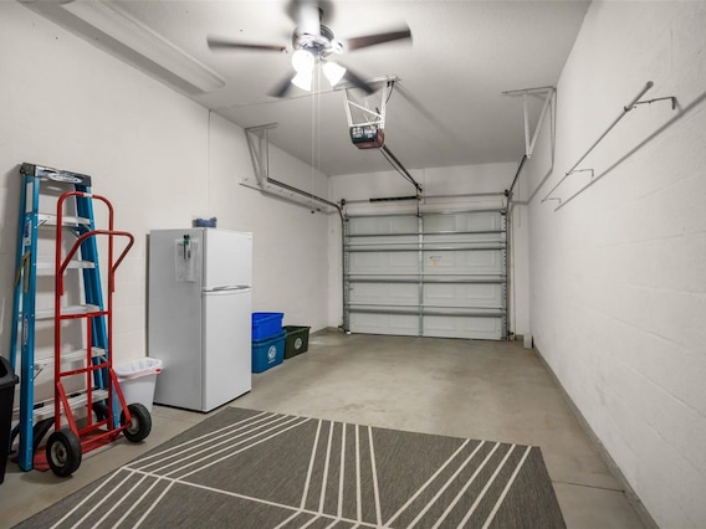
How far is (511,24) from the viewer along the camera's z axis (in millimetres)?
2519

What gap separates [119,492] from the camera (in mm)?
1946

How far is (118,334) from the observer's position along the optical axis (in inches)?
120

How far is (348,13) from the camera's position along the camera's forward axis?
2411mm

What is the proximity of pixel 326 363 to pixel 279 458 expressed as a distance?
2.29 m

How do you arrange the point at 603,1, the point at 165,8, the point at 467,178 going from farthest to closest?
the point at 467,178 > the point at 165,8 > the point at 603,1

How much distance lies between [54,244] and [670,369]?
365 cm

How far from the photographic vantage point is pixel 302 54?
2465mm

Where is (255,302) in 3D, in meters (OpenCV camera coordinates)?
(-1.28, 0.50, 4.78)

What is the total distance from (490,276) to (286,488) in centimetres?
498

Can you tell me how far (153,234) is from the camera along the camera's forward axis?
323 centimetres

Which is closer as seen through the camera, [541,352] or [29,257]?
[29,257]

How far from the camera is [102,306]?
8.61 ft

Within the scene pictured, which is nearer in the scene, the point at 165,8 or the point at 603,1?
the point at 603,1

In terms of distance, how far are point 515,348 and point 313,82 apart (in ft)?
14.8

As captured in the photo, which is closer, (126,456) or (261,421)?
(126,456)

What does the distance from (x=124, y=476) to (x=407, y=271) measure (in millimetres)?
5052

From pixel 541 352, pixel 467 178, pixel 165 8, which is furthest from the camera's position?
pixel 467 178

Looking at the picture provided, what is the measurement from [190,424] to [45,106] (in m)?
2.49

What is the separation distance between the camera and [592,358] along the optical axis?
7.74 ft

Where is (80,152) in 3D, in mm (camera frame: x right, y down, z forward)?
(-2035, -843, 2749)

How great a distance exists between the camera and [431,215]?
249 inches

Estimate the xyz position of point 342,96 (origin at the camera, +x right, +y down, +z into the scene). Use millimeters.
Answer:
(-101, -1748, 3698)
